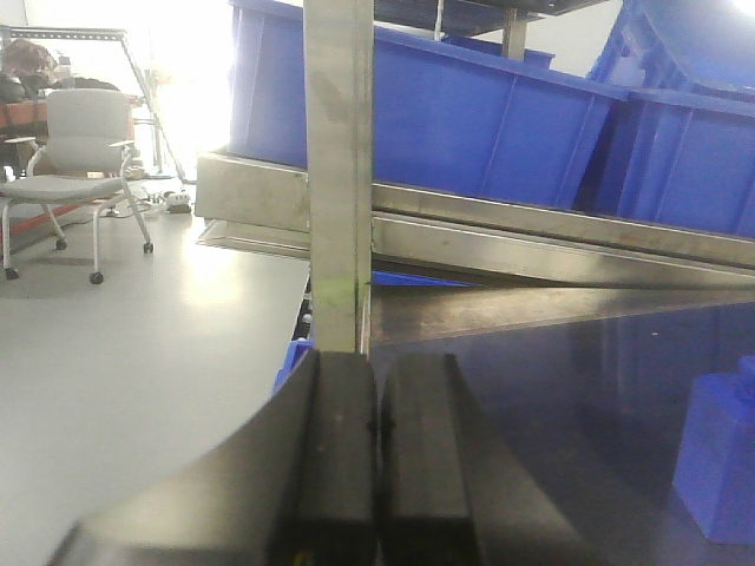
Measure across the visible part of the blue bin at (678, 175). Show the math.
True size ≈ 14.5 cm
Edges: (670, 223), (692, 94)
Apparent size = √((692 − 670)² + (223 − 94)²) = 131 px
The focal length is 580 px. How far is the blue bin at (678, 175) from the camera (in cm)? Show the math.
Distance from the camera = focal length × true size ÷ apparent size = 580 × 14.5 ÷ 131 = 64.2 cm
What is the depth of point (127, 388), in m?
1.701
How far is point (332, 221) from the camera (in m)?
0.584
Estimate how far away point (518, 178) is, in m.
0.716
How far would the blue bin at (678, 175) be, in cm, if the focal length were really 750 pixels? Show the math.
Distance from the camera = focal length × true size ÷ apparent size = 750 × 14.5 ÷ 131 = 83.0 cm
